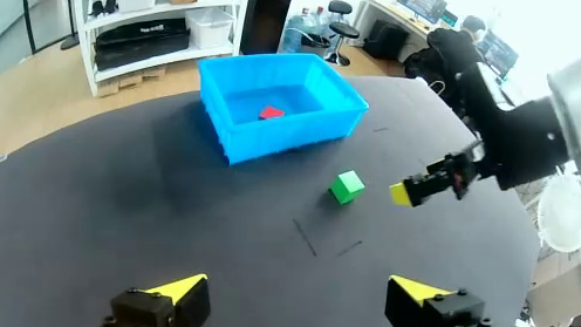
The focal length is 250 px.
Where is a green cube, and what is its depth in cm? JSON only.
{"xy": [347, 186], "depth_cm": 31.4}
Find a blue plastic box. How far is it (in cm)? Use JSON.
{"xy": [298, 83], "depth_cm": 45.9}
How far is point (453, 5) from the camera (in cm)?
191.7
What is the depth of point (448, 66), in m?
1.385
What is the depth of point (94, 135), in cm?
28.3
